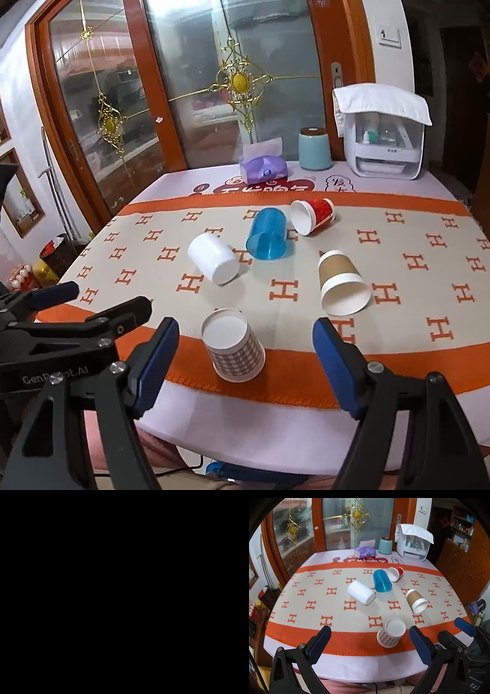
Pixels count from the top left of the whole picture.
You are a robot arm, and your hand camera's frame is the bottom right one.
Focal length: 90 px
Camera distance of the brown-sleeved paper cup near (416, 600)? 309 millimeters.
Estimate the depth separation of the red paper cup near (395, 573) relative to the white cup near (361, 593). 102 millimeters.
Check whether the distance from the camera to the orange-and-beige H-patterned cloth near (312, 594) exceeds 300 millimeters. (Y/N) Y.
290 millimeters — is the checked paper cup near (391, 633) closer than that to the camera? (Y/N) Y.
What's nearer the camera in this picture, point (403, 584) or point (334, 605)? Point (334, 605).
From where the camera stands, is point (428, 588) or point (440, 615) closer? Point (440, 615).
